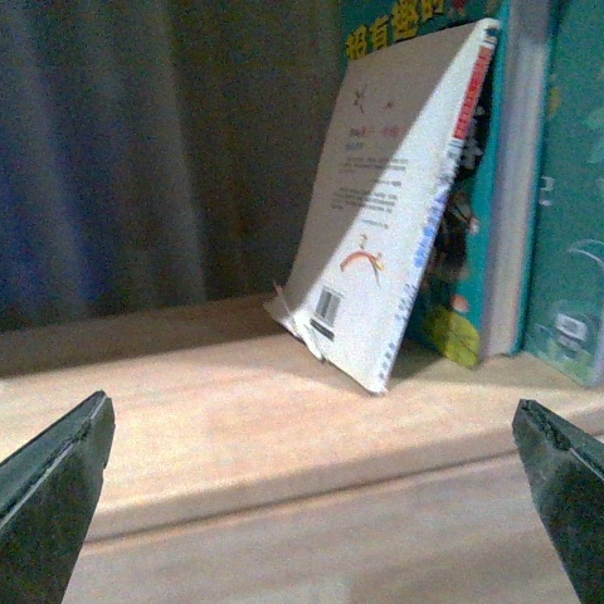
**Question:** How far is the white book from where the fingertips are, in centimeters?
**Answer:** 21.9 centimeters.

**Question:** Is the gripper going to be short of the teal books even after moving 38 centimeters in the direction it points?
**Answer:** No.

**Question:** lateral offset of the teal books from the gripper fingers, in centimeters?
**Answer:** 15.5 centimeters to the right.

